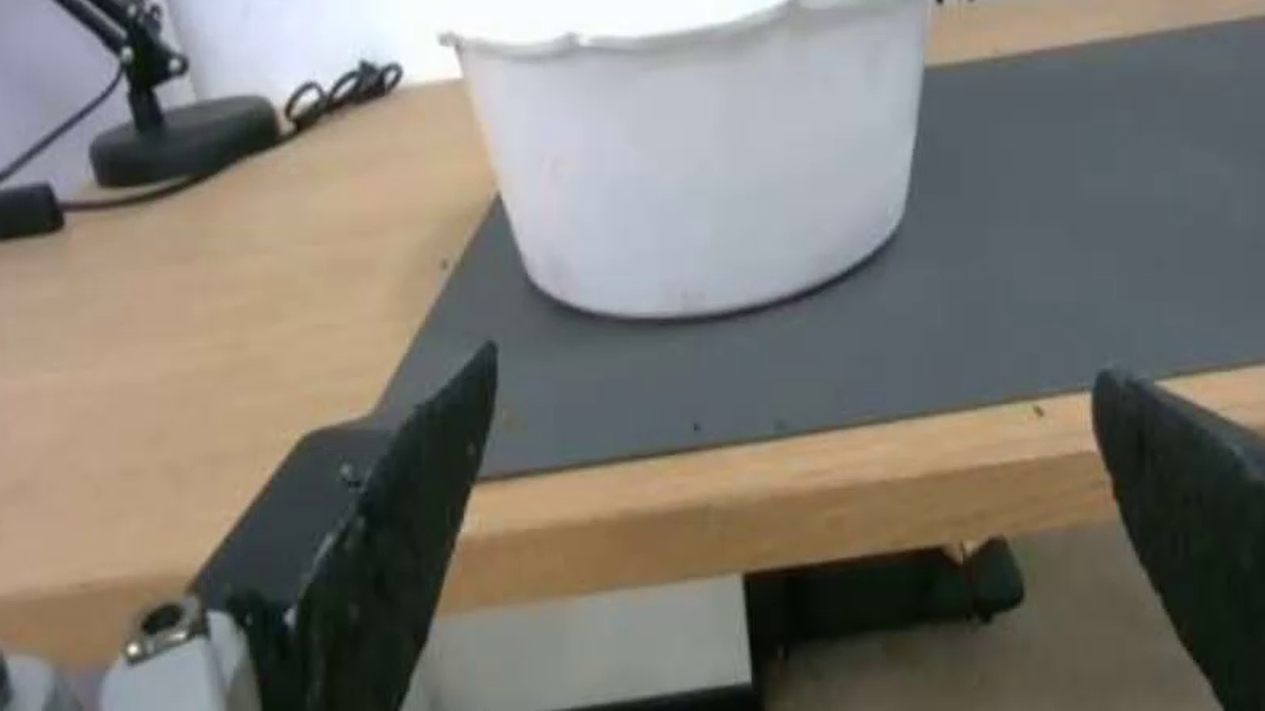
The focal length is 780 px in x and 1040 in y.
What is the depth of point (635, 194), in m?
0.29
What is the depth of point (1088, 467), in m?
0.23
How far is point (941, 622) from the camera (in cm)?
127.4
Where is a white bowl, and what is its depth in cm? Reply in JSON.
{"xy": [698, 109], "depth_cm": 26.9}
